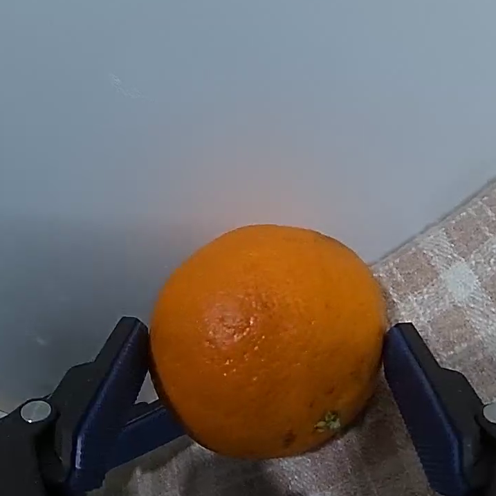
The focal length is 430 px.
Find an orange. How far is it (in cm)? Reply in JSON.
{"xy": [268, 326], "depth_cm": 9.6}
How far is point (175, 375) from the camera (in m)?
0.099
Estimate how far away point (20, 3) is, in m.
0.070
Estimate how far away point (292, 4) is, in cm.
8.2
